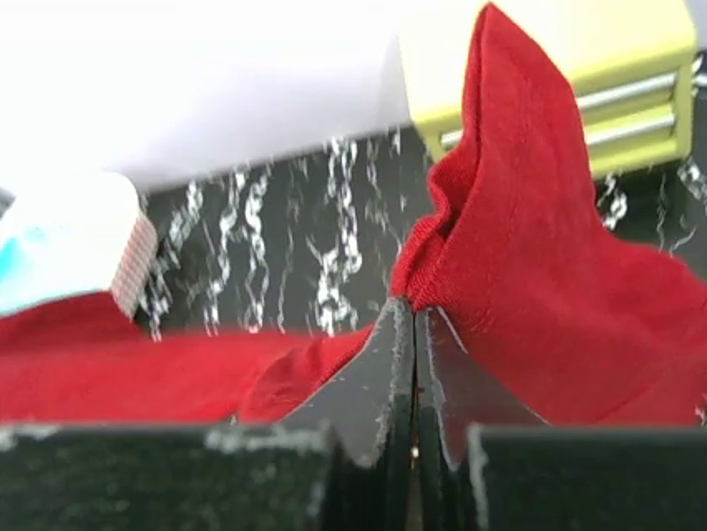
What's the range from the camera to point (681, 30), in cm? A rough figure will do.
About 56cm
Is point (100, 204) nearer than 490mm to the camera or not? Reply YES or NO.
NO
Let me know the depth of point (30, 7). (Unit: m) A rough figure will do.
About 0.73m
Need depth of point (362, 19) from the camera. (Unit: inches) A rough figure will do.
About 29in
